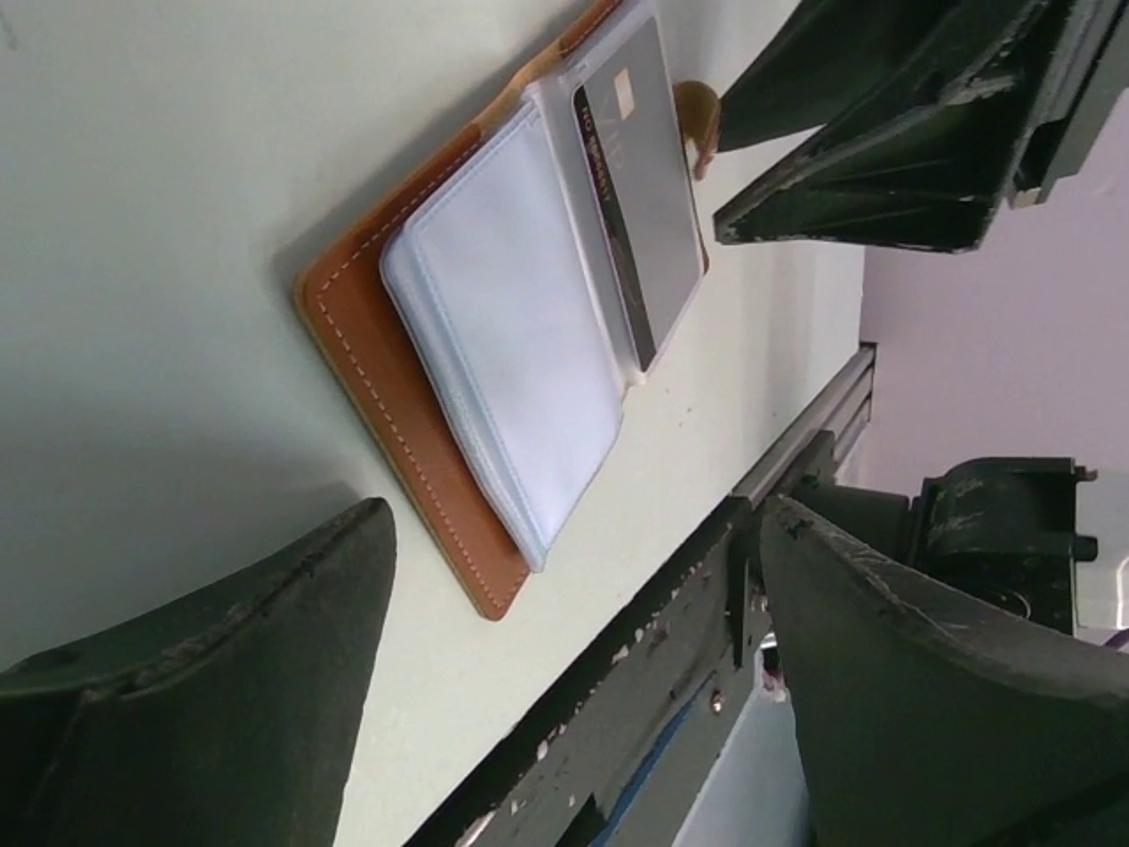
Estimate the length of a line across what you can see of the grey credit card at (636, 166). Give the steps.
Physical size ≈ 8.2 cm
Opposite edges: (613, 55), (670, 328)
Size in the image = sqrt((670 - 613)^2 + (328 - 55)^2) = 279 px
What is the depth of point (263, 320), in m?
0.124
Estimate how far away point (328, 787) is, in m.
0.114
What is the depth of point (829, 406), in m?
0.540
